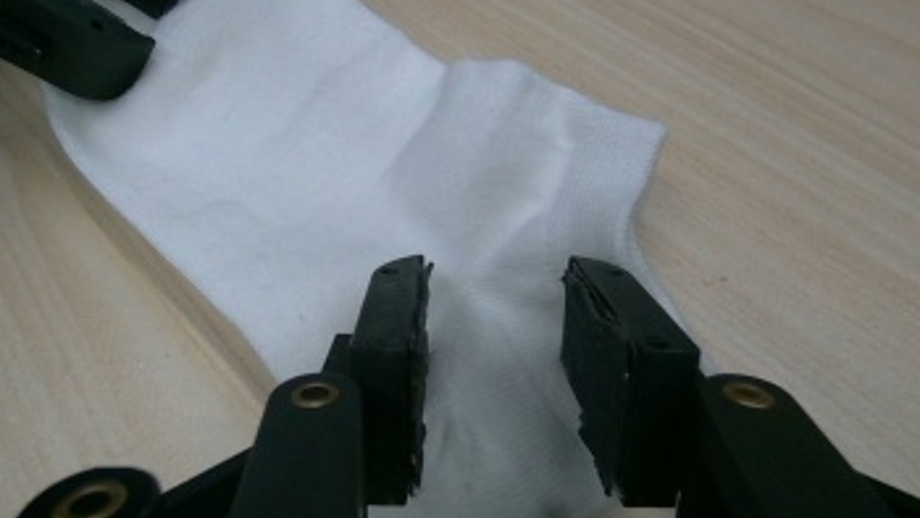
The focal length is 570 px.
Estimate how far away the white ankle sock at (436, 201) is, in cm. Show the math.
Physical size: about 8.2 cm
Edge pixels: (256, 345), (573, 93)
Apparent size = sqrt((573 - 256)^2 + (345 - 93)^2) = 405 px
Depth = focal length * physical size / apparent size = 570 * 8.2 / 405 = 11.5 cm
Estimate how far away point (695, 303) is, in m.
0.118
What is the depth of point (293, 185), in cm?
12.3
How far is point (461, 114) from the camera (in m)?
0.121
